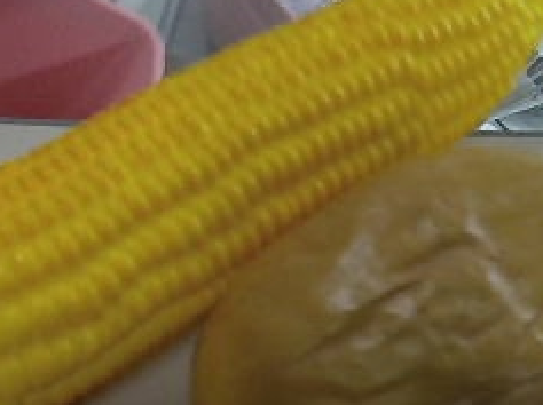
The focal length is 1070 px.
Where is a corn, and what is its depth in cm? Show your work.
Pixel: (83, 252)
Opposite edges: (113, 106), (220, 290)
Size in pixels = sqrt((220 - 113)^2 + (290 - 106)^2) = 213 px
Real size ≈ 3.7 cm
Distance from the camera = focal length * real size / size in pixels = 1070 * 3.7 / 213 = 18.6 cm
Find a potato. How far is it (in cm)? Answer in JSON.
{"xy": [454, 305], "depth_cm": 17.1}
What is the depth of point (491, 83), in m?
0.202
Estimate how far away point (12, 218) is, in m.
0.173
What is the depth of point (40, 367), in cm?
17.2
